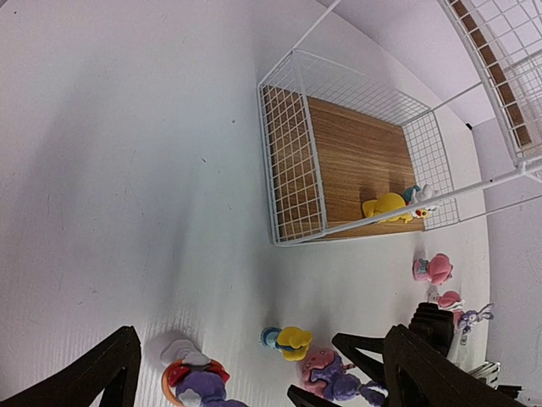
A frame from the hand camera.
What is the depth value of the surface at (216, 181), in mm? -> Around 287mm.
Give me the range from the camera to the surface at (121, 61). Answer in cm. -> Around 26.4cm.
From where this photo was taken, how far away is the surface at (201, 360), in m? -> Around 0.189m.
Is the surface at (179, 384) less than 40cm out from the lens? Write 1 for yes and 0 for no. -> 1
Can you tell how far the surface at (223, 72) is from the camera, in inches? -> Around 12.8in.
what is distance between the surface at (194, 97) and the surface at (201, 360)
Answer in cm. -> Around 25.8cm.
